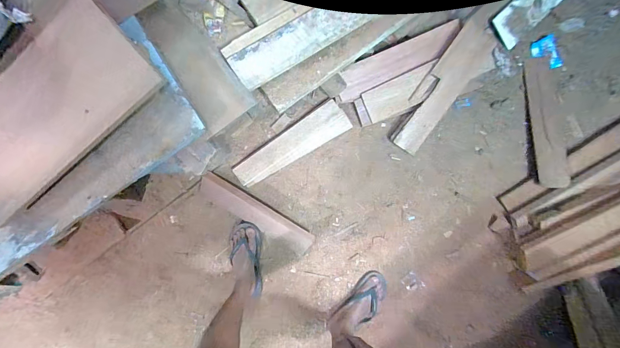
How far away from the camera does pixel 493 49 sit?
1.074 meters

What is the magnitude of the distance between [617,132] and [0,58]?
171.0 cm

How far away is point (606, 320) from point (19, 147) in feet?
4.978

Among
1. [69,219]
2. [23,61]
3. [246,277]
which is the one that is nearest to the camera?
[23,61]

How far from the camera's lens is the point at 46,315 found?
1133 mm

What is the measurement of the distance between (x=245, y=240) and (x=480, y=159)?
0.911 meters

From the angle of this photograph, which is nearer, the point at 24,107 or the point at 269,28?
the point at 24,107

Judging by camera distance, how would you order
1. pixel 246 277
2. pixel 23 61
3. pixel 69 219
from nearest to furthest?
pixel 23 61 → pixel 69 219 → pixel 246 277

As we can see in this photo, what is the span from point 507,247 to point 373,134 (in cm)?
61.4

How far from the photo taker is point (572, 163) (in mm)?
1064

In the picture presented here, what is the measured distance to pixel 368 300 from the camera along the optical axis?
42.42 inches

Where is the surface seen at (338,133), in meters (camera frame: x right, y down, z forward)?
(0.104, -0.150, 1.102)

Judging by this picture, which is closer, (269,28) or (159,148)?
(159,148)

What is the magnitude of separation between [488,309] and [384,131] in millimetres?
731

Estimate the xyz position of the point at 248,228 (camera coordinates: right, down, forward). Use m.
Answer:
(-0.221, 0.197, 1.082)

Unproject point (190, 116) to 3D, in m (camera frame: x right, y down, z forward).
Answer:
(-0.235, -0.112, 0.587)

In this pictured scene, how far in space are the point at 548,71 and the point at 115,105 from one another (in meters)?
1.413

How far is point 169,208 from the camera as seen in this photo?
112.0 centimetres

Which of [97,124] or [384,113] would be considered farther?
[384,113]

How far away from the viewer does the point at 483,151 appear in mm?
1114

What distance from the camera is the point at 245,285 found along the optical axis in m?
1.029

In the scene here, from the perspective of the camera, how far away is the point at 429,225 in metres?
1.125

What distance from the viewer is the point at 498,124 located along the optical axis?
1.116 meters
